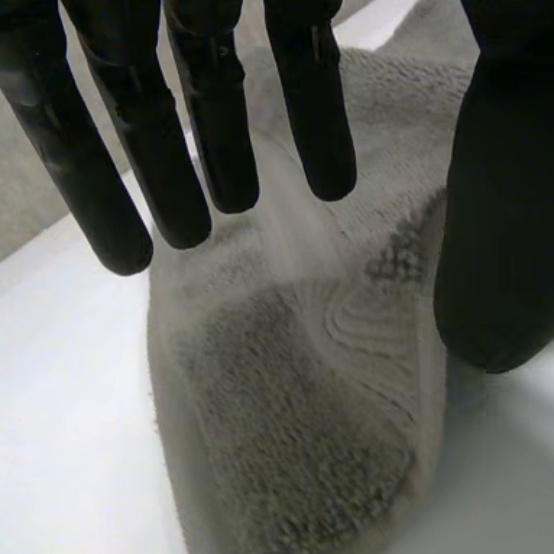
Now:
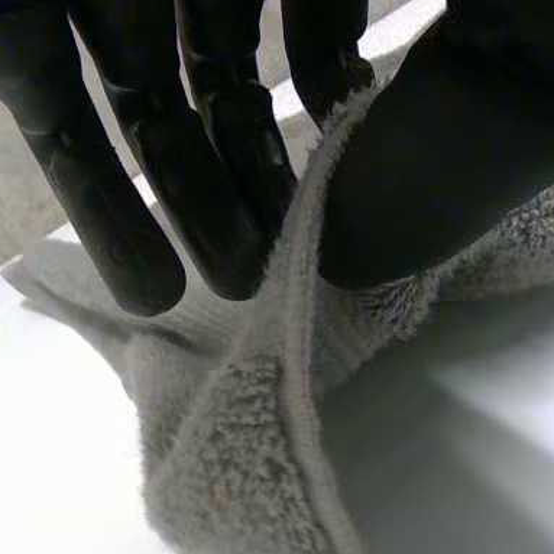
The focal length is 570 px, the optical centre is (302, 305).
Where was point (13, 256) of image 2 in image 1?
[40, 231]
